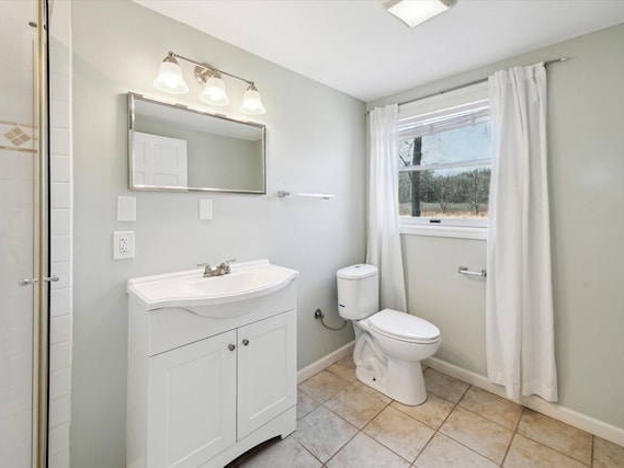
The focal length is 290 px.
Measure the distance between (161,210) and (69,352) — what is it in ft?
2.36

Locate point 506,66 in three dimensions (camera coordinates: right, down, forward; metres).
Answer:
(1.27, -1.10, 1.92)

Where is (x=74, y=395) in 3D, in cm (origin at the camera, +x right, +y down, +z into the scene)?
(-104, 70, 121)

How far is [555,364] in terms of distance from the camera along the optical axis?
1.76 m

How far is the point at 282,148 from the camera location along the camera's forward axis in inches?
77.1

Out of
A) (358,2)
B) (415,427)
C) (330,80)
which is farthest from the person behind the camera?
(330,80)

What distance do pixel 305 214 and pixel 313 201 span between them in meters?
0.13

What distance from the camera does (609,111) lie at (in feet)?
5.27

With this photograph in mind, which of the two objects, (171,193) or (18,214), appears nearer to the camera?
(18,214)

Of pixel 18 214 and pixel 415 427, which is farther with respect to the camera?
pixel 415 427

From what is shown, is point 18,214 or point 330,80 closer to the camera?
point 18,214

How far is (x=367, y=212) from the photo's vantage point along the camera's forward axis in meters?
2.68

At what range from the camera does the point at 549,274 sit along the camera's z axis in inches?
67.7

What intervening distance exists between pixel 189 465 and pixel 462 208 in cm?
228

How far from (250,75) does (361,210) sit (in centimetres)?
145

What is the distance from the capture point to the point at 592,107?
1.65 meters

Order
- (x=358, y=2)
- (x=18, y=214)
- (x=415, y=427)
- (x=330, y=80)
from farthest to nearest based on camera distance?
(x=330, y=80), (x=415, y=427), (x=358, y=2), (x=18, y=214)

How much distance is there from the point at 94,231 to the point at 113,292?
287 mm

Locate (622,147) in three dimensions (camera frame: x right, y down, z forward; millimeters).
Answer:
(1641, -459, 1573)

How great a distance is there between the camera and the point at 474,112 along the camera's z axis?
7.00 ft

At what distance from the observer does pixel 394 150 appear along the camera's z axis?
2.40 metres

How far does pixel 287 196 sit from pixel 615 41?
199 cm

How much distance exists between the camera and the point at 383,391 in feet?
6.64
